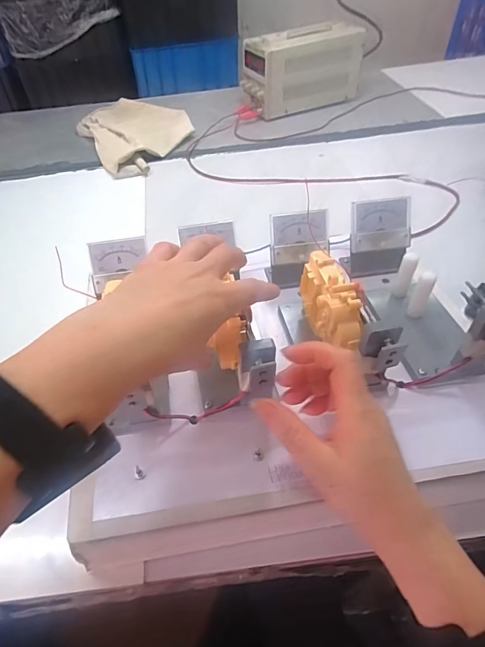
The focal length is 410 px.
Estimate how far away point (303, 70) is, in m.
0.928
